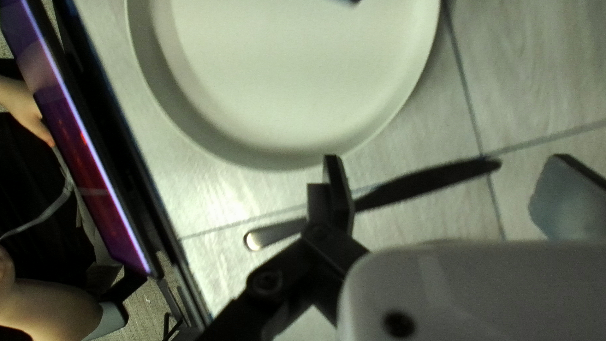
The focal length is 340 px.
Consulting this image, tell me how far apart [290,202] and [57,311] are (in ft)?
1.794

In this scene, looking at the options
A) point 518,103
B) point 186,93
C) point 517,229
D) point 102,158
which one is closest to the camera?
point 518,103

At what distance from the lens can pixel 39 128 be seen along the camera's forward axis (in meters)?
0.630

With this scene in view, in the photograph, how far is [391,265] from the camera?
7.9 cm

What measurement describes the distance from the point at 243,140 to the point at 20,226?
59.5cm

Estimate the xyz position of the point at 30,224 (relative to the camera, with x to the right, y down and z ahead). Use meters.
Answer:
(-0.515, 0.107, 0.649)

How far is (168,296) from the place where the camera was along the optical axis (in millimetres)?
1671

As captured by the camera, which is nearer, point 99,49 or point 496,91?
point 496,91

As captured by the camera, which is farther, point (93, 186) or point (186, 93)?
point (93, 186)

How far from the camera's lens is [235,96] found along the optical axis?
30.8cm

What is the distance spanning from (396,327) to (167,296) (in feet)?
6.040

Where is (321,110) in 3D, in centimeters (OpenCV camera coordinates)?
(1.9, -5.1, 29.2)

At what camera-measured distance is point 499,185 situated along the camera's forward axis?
0.276 m

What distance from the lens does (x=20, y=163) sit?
0.647m

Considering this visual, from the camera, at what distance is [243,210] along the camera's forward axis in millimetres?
339

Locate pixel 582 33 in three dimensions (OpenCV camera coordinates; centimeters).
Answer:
(19.9, -9.5, 23.7)

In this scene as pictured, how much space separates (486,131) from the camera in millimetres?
268

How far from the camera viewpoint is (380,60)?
0.888 ft

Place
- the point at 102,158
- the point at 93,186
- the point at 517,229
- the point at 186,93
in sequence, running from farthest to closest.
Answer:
the point at 93,186
the point at 102,158
the point at 186,93
the point at 517,229

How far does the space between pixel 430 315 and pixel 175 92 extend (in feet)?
0.985

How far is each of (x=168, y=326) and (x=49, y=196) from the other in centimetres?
127.0

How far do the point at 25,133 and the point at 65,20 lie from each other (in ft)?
1.471

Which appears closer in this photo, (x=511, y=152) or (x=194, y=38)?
(x=511, y=152)
